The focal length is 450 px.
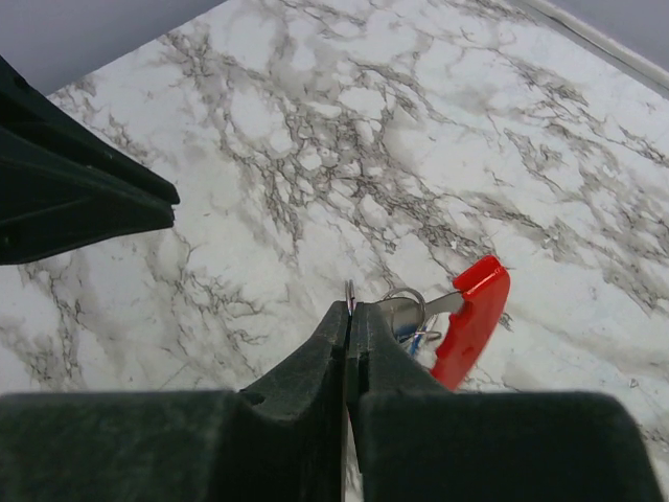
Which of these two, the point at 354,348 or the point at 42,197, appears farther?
the point at 42,197

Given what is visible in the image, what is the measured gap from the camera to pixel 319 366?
0.092 meters

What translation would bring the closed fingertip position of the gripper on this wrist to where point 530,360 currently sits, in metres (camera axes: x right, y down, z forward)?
(0.153, 0.070, 0.207)

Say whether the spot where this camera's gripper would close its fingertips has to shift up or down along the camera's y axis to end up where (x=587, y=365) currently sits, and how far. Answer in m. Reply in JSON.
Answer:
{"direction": "down", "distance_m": 0.074}

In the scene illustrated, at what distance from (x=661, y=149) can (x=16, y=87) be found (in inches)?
20.66

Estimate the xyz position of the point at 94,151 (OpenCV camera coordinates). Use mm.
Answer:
(-113, -48, 226)

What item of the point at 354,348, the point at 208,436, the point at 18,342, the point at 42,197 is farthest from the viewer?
the point at 18,342

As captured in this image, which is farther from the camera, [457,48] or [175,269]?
[457,48]

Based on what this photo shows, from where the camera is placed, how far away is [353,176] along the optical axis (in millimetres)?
461

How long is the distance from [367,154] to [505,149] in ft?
0.469

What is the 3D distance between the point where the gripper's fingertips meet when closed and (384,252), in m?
0.271

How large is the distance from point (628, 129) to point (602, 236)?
142 mm

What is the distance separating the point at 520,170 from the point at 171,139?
371 millimetres

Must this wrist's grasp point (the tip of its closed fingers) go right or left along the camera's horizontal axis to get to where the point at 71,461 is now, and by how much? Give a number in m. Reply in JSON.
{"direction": "left", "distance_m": 0.025}

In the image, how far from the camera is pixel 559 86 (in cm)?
48.6

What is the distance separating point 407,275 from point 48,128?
281 millimetres

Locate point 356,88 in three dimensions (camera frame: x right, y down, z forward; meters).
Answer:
(0.026, -0.185, 0.515)

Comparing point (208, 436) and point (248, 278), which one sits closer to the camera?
point (208, 436)

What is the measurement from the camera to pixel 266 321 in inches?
15.76

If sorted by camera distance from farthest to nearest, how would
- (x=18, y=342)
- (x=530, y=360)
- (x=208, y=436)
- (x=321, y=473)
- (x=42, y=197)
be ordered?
1. (x=18, y=342)
2. (x=530, y=360)
3. (x=42, y=197)
4. (x=321, y=473)
5. (x=208, y=436)

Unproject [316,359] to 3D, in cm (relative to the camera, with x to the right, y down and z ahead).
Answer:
(-0.4, 2.3, 9.5)

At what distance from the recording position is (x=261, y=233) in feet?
1.449

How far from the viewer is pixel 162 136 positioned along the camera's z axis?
1.688ft

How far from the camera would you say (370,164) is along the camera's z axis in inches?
18.29

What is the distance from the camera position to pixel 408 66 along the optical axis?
1.717ft

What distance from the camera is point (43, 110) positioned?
219mm

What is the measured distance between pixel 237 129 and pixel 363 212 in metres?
0.177
